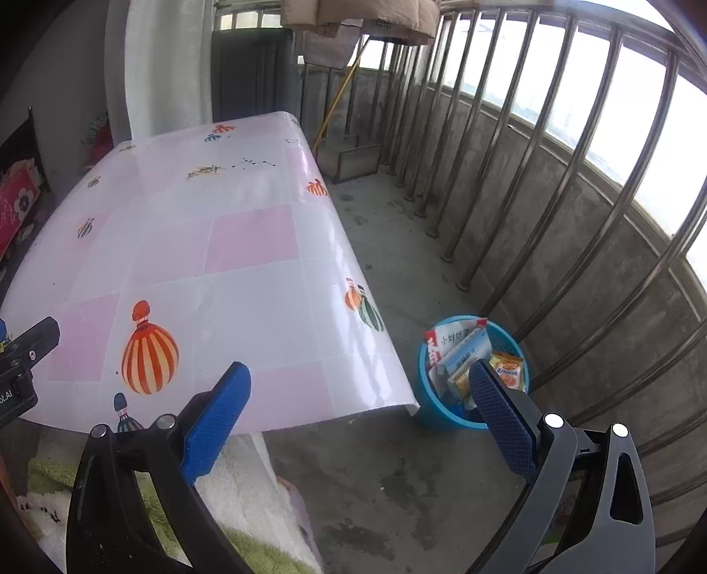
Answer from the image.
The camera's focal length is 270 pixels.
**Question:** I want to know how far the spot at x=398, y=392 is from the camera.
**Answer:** 18.3 centimeters

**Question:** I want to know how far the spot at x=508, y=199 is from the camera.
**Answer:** 64.6 centimeters

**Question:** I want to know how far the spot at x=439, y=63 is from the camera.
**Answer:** 86.4 centimeters

